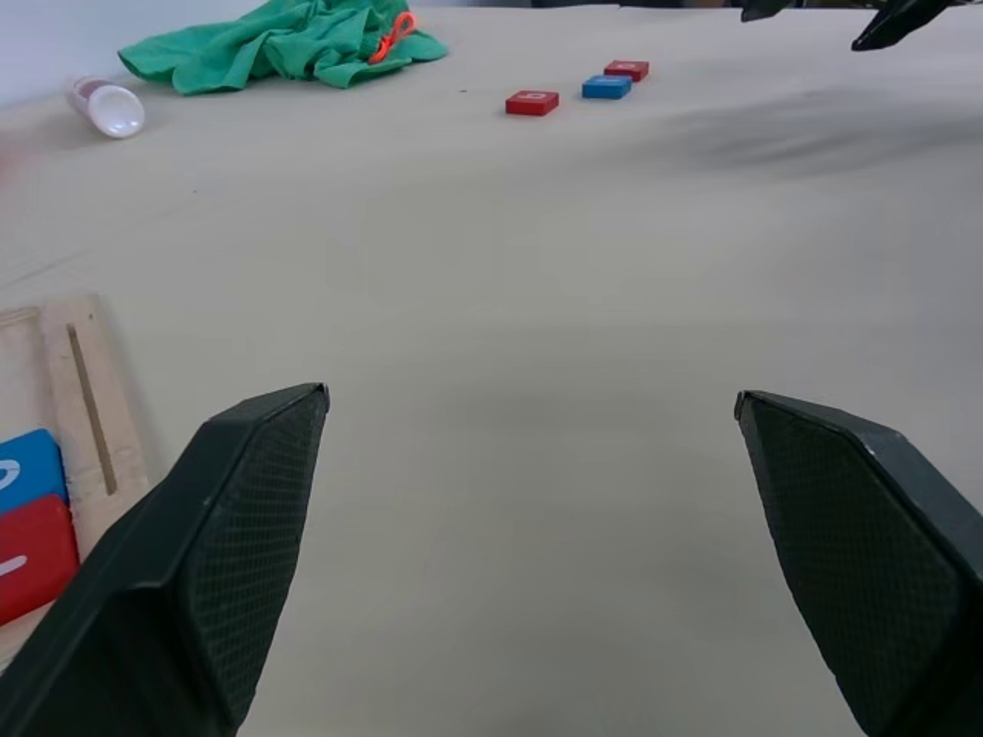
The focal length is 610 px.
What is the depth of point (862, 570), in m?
0.069
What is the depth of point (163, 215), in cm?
31.1
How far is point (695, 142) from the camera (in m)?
0.338
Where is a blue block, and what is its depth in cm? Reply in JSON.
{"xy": [599, 88], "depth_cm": 41.8}
